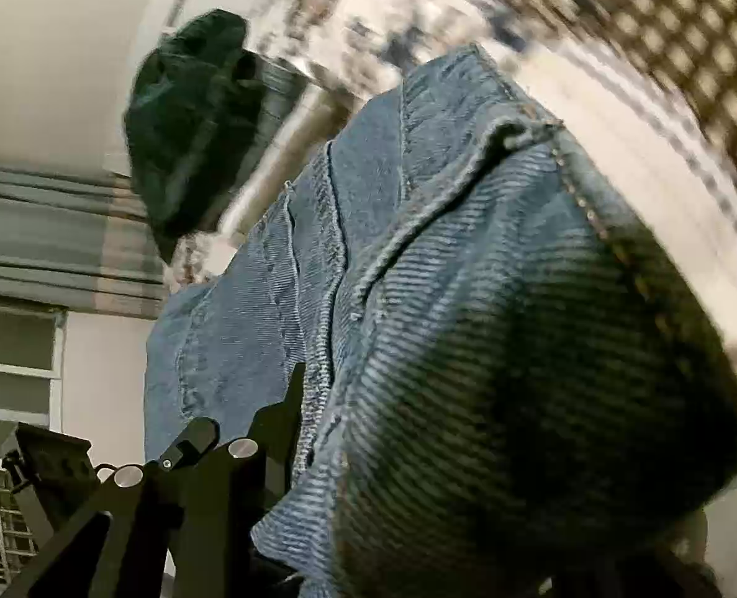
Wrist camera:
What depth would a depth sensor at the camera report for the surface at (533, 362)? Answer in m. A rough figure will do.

0.07

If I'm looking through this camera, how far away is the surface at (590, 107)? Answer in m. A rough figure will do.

0.28

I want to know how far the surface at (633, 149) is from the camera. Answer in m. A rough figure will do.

0.25

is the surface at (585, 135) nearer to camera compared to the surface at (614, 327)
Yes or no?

no

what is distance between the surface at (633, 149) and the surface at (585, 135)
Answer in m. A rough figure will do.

0.05

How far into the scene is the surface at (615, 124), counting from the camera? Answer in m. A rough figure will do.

0.26

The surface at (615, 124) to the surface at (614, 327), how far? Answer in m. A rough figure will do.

0.31

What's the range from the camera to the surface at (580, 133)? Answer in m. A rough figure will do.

0.29

